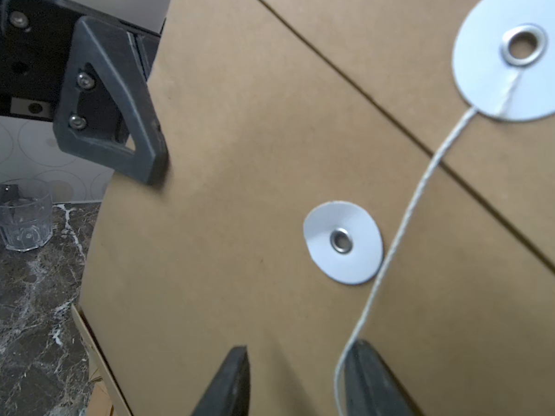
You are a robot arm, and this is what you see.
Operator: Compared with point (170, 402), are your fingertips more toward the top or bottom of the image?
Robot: The fingertips are nearer the top of the image than point (170, 402).
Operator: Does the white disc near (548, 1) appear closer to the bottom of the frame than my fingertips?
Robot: No.
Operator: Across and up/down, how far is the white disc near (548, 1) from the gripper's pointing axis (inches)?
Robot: Move the gripper 1.9 in to the right and 3.5 in up.
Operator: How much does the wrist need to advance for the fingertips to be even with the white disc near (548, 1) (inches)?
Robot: 0.3 in.
